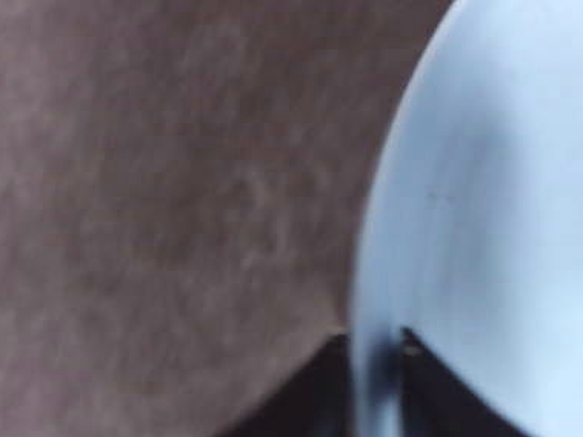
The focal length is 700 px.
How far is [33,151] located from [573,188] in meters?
0.121

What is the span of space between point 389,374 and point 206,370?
4.4cm

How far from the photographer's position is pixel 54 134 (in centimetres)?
16.3

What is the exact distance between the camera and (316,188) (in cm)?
16.0

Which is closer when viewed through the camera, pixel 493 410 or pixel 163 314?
pixel 493 410

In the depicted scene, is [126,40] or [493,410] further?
[126,40]

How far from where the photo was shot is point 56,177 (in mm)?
163

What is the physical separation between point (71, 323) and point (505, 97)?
10.9 cm

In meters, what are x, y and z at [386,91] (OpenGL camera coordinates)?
(0.022, 0.029, -0.158)

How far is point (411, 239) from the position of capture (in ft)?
0.499

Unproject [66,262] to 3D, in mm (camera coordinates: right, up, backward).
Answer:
(-50, -10, -164)

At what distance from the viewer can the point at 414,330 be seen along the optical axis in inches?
6.00

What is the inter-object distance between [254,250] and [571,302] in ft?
0.240

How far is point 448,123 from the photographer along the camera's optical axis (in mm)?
149

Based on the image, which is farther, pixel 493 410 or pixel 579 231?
pixel 579 231

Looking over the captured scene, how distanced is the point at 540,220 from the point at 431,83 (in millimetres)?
40

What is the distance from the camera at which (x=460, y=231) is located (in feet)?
0.499

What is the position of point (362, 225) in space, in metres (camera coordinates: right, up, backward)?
(0.016, -0.002, -0.159)

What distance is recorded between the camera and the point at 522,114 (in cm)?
14.9

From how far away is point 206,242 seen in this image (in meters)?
0.162

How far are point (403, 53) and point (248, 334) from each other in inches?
2.90
